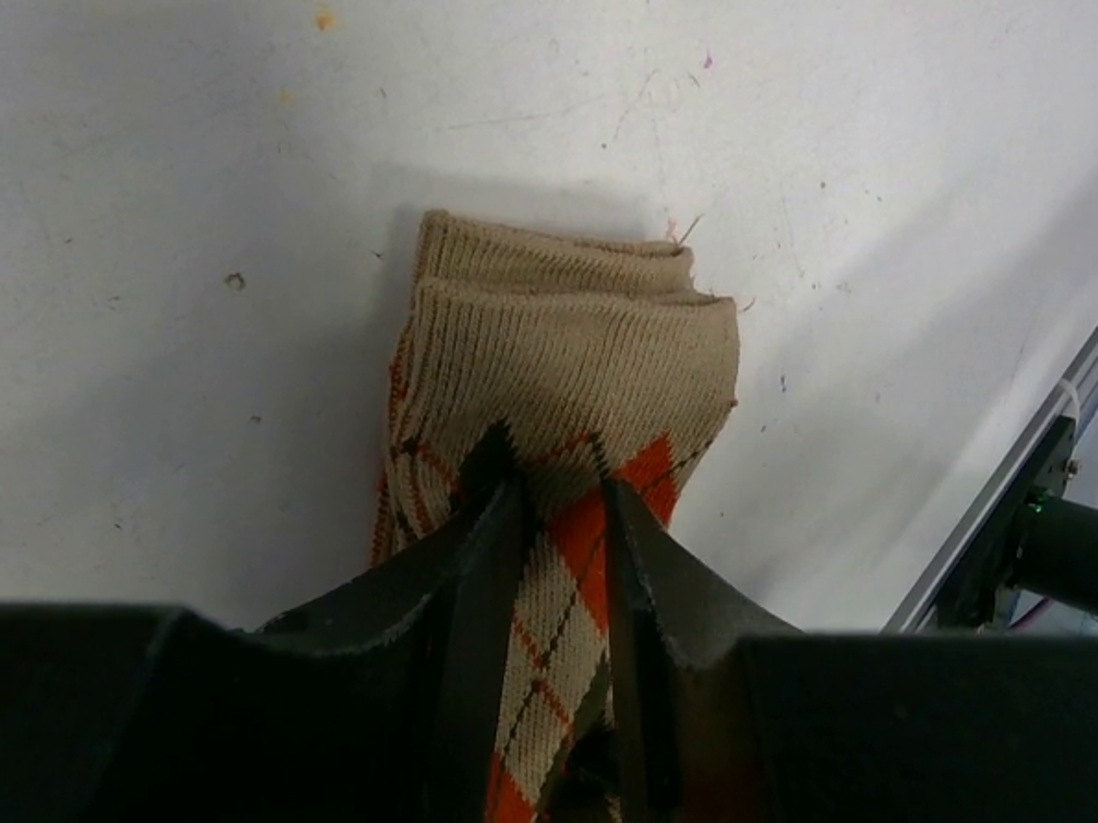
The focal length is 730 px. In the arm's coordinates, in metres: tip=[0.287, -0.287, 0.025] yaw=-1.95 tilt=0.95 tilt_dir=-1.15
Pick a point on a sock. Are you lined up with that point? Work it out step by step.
Sock: pixel (600, 382)
Where the gripper would land if lowered straight down: (559, 491)
Error right in the picture ≈ 0.003 m
Error up in the picture ≈ 0.024 m
Picture right, in the arm's axes = (cos(yaw), sin(yaw)) = (cos(-1.95), sin(-1.95)) = (-0.370, -0.929)
Picture up, in the arm's axes = (-sin(yaw), cos(yaw)) = (0.929, -0.370)
Move = error right * picture right + error up * picture up = 0.003 * (-0.370, -0.929) + 0.024 * (0.929, -0.370) = (0.021, -0.012) m
Goal = tip + move = (0.287, -0.287) + (0.021, -0.012) = (0.308, -0.299) m
Length of the move = sqrt(0.021^2 + (-0.012)^2) = 0.024 m
Lined up (within 0.02 m)? 0.024 >= 0.02, so no
